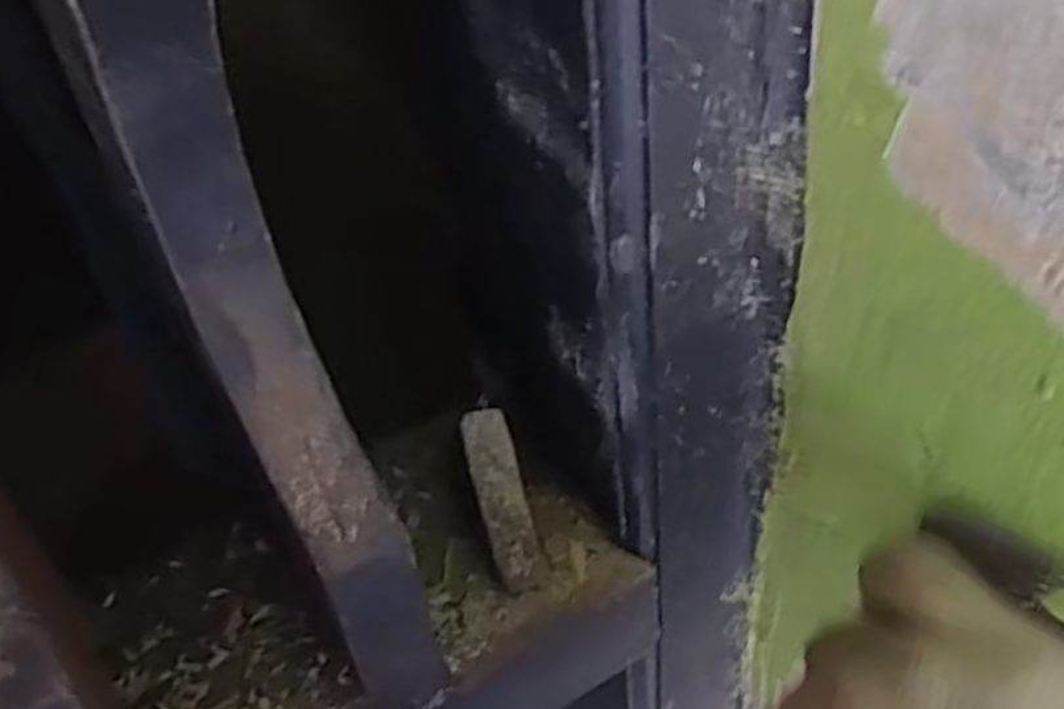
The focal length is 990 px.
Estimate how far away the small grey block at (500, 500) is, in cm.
28.7
